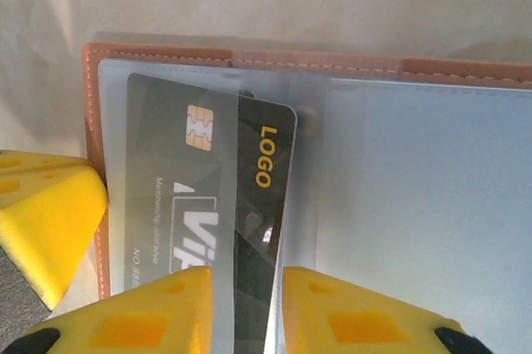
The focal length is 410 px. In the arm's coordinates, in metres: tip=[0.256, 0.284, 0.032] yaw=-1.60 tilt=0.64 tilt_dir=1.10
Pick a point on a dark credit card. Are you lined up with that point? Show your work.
Dark credit card: at (225, 181)
Spot straight below the gripper: (272, 267)
Offset right in the picture ≈ -0.014 m
Offset up in the picture ≈ 0.021 m
Picture right, in the arm's axes = (cos(yaw), sin(yaw)) = (cos(-1.60), sin(-1.60)) = (-0.029, -1.000)
Picture up, in the arm's axes = (-sin(yaw), cos(yaw)) = (1.000, -0.029)
Move = offset right × picture right + offset up × picture up = -0.014 × (-0.029, -1.000) + 0.021 × (1.000, -0.029) = (0.021, 0.013) m
Goal = tip + move = (0.256, 0.284) + (0.021, 0.013) = (0.277, 0.297) m
Length of the move = √(0.021² + 0.013²) = 0.025 m
Lined up (within 0.02 m)? 0.025 ≥ 0.02, so no
